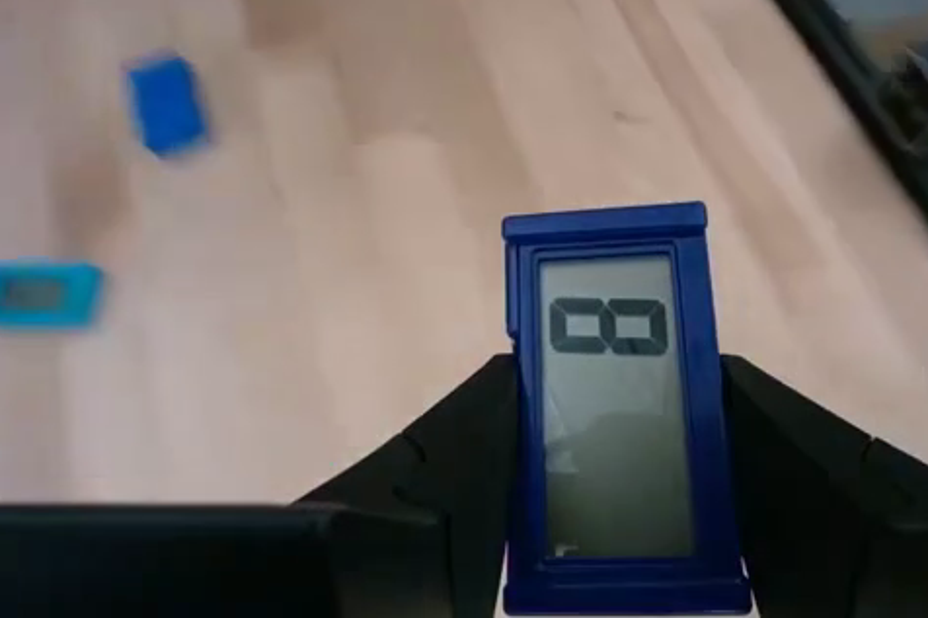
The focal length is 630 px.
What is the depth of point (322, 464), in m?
0.321
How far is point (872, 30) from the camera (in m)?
0.398
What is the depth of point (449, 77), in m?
0.404
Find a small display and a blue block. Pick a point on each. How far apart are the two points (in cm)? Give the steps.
Small display: pixel (615, 425), depth: about 9.3 cm
Blue block: pixel (168, 112), depth: about 38.7 cm
Gap across the image: about 27.6 cm
Depth gap = 38.7 - 9.3 = 29.4 cm
Distance = sqrt(gap across the image^2 + depth gap^2) = sqrt(27.6^2 + 29.4^2) = 40.3 cm
